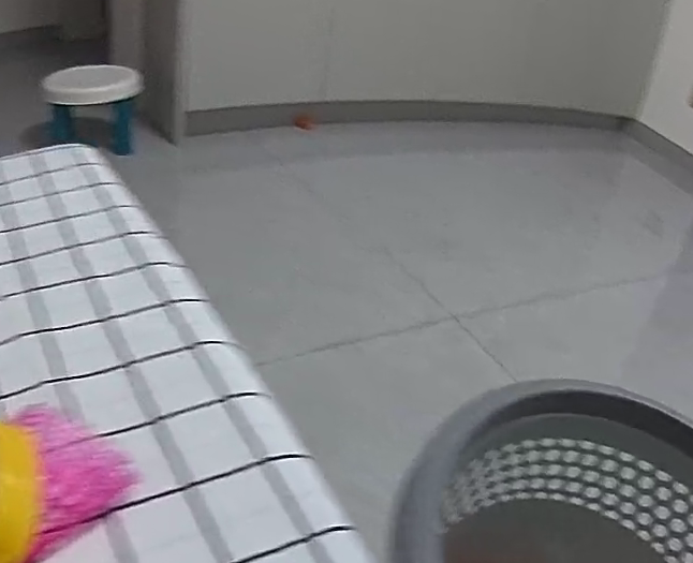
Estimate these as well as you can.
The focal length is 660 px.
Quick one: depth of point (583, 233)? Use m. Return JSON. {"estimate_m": 1.70}
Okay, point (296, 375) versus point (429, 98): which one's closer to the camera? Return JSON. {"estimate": "point (296, 375)"}
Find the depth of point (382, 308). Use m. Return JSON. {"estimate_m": 1.22}
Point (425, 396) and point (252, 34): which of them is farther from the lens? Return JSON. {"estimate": "point (252, 34)"}
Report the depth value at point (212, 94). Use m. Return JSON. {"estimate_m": 1.73}
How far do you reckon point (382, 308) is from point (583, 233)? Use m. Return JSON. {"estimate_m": 0.77}
